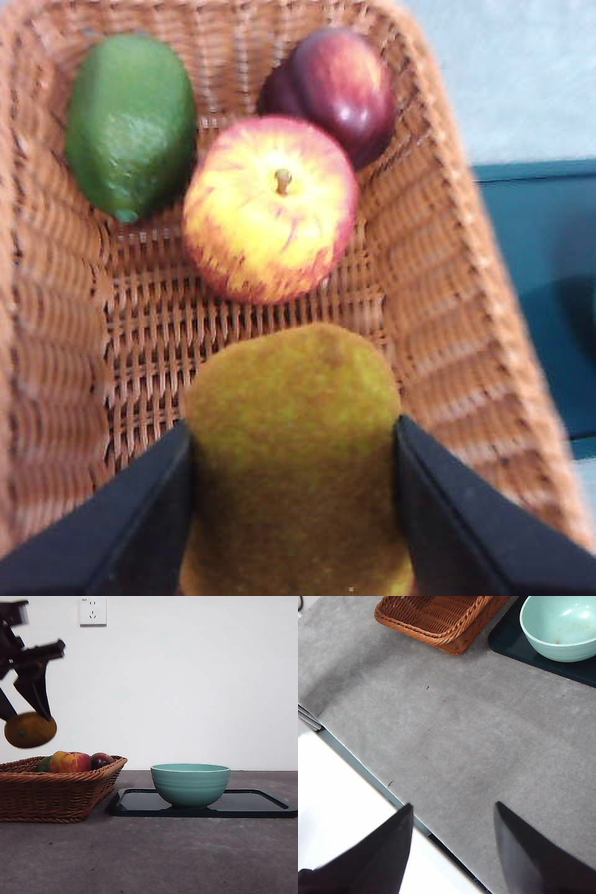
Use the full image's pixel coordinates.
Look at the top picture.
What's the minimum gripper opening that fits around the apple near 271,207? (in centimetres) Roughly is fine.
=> Approx. 6 centimetres
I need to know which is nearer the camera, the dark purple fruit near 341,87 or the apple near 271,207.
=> The apple
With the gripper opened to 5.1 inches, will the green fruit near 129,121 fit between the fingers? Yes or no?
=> Yes
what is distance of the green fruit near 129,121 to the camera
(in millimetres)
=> Approx. 229 millimetres
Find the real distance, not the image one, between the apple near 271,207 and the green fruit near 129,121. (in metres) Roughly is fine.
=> Approx. 0.07 metres
